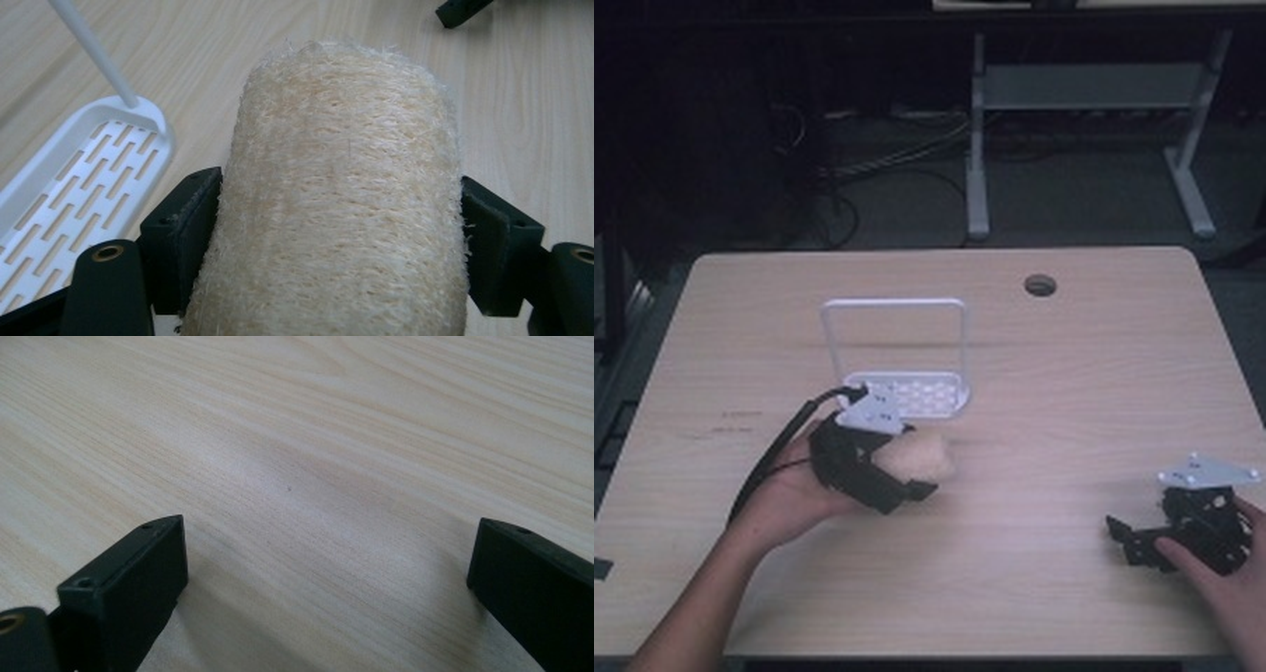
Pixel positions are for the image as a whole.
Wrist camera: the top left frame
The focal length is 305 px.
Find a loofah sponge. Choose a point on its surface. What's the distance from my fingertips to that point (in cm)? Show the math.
Where the fingertips would meet: at (322, 188), depth ≈ 11.4 cm
Loofah sponge: at (343, 203), depth ≈ 6.1 cm
Ahead = object depth - fingertip depth = 6.1 - 11.4 = -5.3 cm
Right of the fingertips ≈ 0.0 cm
Down from the fingertips ≈ 0.0 cm
Distance = √(ahead² + right² + down²) = √((-5.3)² + 0.0² + 0.0²) = 5.3 cm
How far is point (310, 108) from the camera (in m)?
0.071
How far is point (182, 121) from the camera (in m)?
0.203
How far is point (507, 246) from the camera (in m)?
0.067
